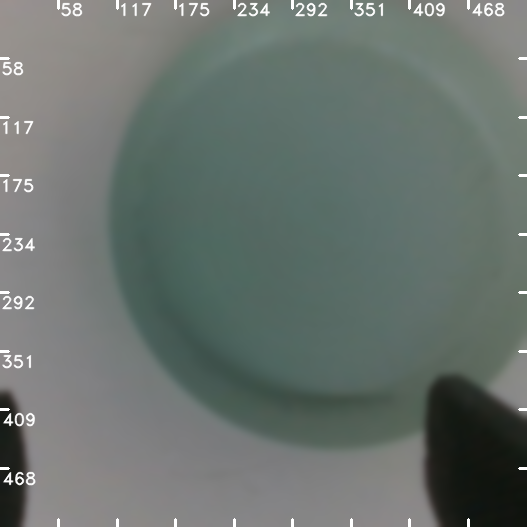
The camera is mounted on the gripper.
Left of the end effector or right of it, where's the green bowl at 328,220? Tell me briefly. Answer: Hmm, right.
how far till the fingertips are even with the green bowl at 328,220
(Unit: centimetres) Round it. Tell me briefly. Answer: 17 cm in the pointing direction.
